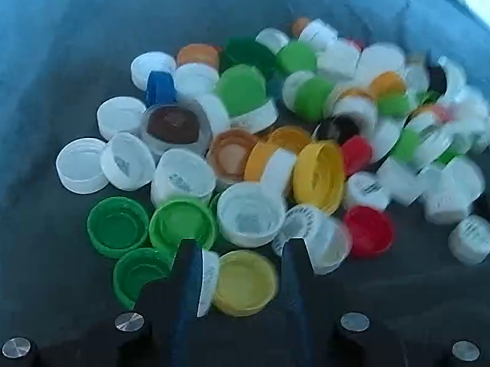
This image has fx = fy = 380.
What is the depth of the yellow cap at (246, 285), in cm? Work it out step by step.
True size ≈ 3.1 cm
Edge pixels: (241, 317), (252, 251)
Apparent size = √((252 − 241)² + (317 − 251)²) = 67 px
Distance from the camera = focal length × true size ÷ apparent size = 380 × 3.1 ÷ 67 = 17.6 cm
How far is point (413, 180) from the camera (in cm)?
22.0
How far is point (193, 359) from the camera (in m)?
0.14
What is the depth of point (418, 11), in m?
0.49
